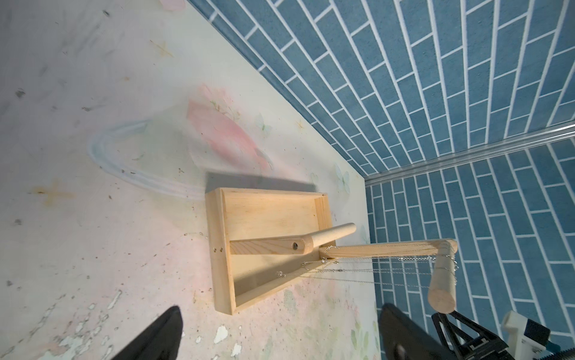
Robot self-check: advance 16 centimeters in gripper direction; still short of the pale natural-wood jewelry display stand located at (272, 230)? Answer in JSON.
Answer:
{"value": true}
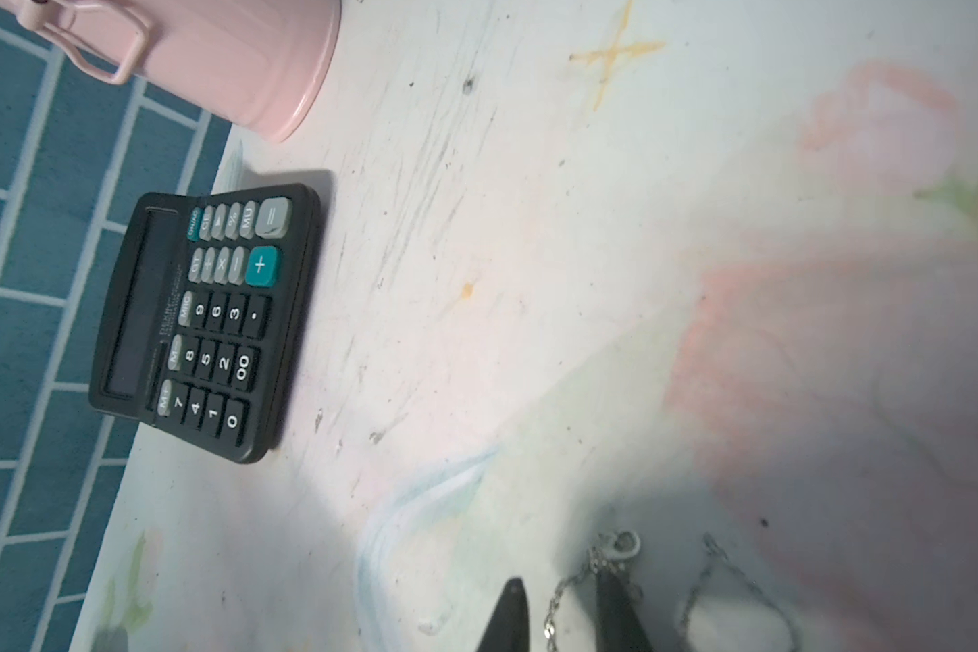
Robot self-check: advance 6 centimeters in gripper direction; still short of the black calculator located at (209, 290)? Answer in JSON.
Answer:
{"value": true}
